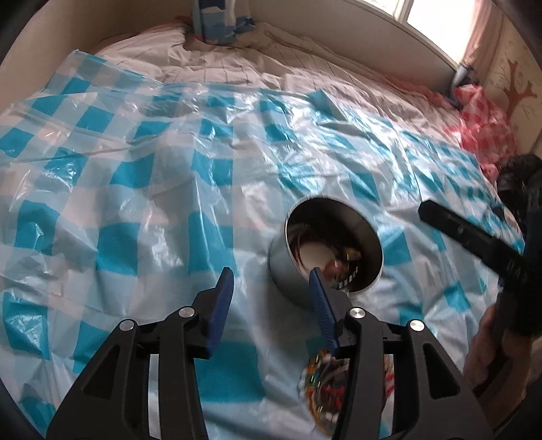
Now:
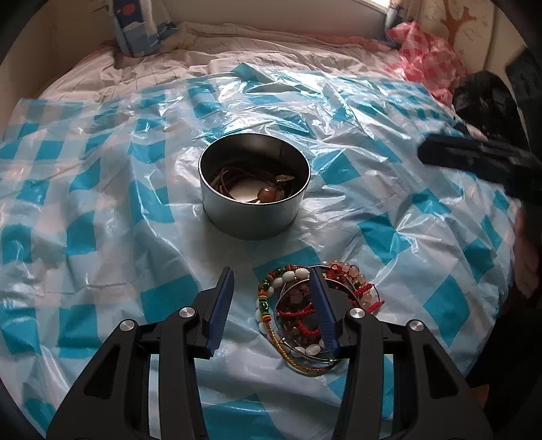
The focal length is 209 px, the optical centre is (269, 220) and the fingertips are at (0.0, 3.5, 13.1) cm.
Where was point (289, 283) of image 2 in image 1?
[336, 364]
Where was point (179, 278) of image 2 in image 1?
[239, 343]
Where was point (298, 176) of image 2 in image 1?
[368, 259]
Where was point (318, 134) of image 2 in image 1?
[383, 201]
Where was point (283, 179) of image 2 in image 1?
[352, 255]
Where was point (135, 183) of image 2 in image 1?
[200, 215]
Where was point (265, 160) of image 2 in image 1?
[336, 224]
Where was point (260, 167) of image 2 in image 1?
[332, 233]
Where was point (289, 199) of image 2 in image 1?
[363, 292]
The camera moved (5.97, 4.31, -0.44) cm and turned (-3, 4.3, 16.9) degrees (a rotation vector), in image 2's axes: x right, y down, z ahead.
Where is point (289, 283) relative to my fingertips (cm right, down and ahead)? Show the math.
Same point in image 1: (336, 364)
Lens distortion: too large to triangulate
Depth ≈ 14.9 cm
Right of the camera ≈ 1.5 cm
Down from the camera ≈ 4.7 cm
From the fingertips = (right, down, depth) − fingertips = (1.5, 4.7, 14.9) − (0.0, 3.5, 13.1) = (1.5, 1.2, 1.8) cm
Would the fingertips close on that exact spot? maybe
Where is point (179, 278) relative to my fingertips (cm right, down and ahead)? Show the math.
Same point in image 1: (239, 343)
Lens distortion: too large to triangulate
Depth ≈ 13.8 cm
Right of the camera ≈ -6.5 cm
Down from the camera ≈ 4.2 cm
From the fingertips = (right, down, depth) − fingertips = (-6.5, 4.2, 13.8) − (0.0, 3.5, 13.1) = (-6.5, 0.7, 0.7) cm
Would the fingertips close on that exact spot? no
